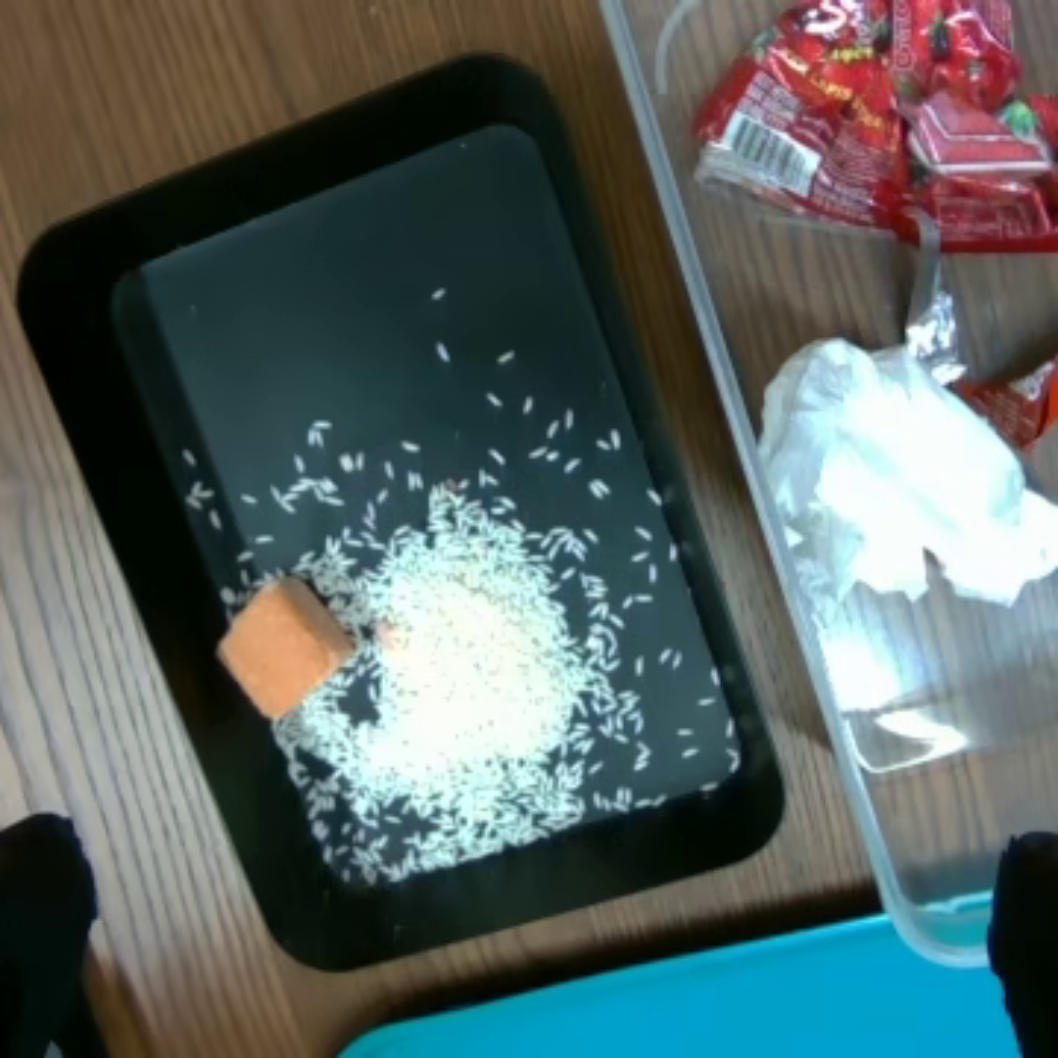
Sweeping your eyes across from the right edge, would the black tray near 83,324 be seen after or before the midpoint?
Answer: after
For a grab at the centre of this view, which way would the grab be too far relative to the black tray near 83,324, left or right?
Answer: right
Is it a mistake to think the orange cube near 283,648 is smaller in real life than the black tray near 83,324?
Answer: no
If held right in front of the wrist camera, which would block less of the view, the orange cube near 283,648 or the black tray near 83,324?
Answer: the orange cube
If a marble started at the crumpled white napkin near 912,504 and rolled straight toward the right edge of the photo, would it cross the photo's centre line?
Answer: no
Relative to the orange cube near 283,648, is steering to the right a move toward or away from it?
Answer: away from
